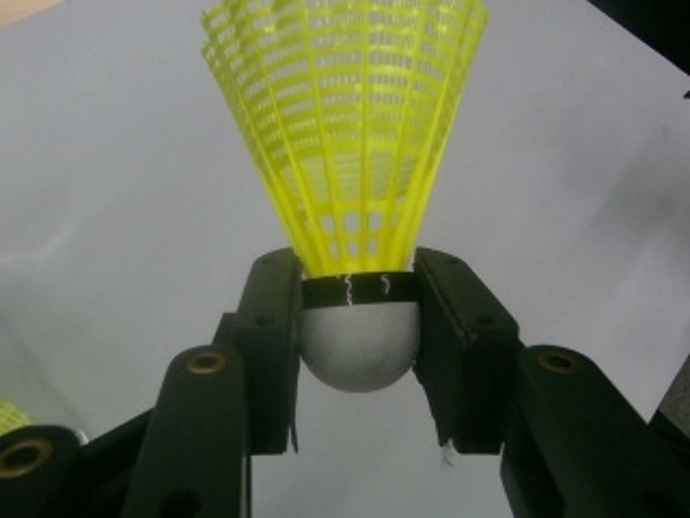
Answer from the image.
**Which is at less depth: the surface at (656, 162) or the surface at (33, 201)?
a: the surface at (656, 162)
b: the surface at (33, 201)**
b

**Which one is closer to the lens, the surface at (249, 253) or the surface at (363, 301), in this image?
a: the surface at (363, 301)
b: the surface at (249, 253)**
a

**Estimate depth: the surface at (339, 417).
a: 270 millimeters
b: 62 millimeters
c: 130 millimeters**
a

